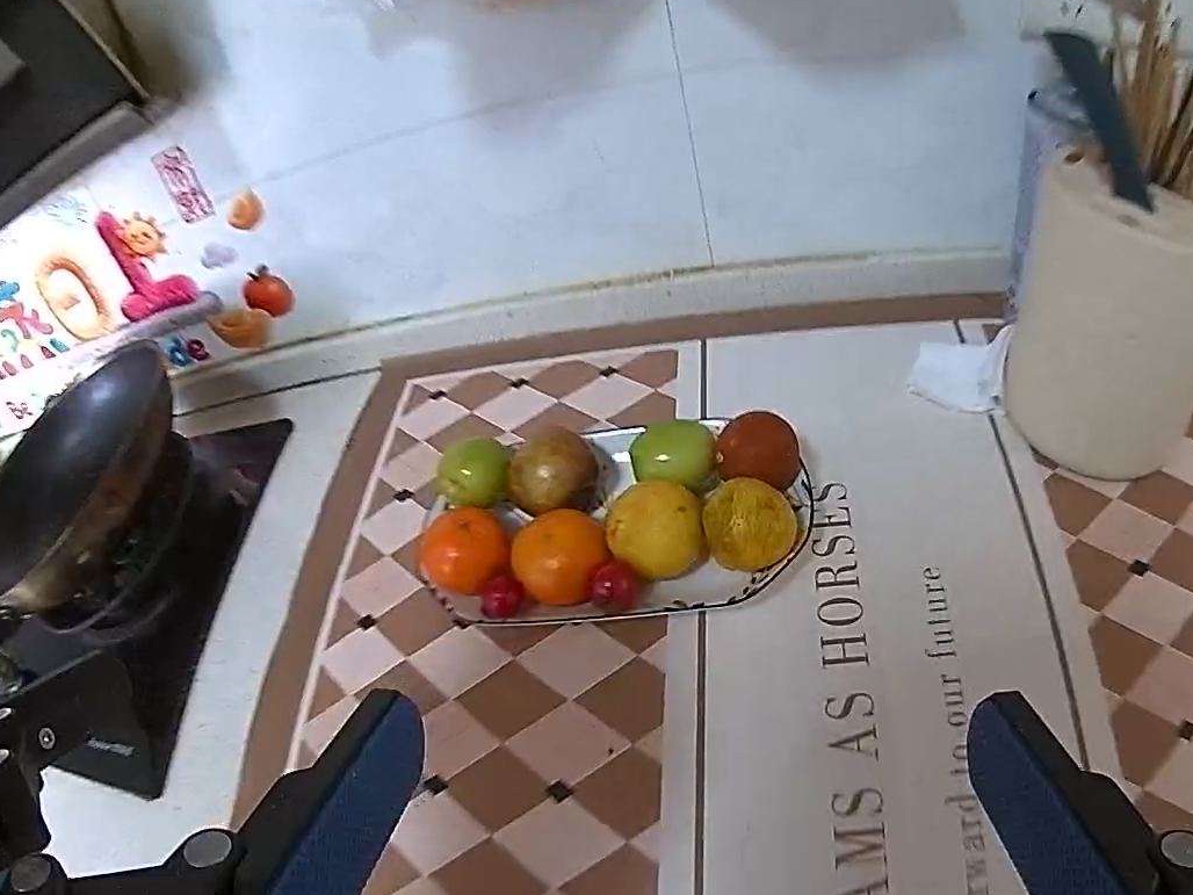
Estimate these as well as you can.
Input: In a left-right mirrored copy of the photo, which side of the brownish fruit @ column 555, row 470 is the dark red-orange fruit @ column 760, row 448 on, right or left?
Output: Left.
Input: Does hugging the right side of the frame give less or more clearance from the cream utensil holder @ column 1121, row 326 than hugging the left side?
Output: Less.
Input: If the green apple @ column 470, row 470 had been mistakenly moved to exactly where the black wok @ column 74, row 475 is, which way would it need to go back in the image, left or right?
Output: Right.
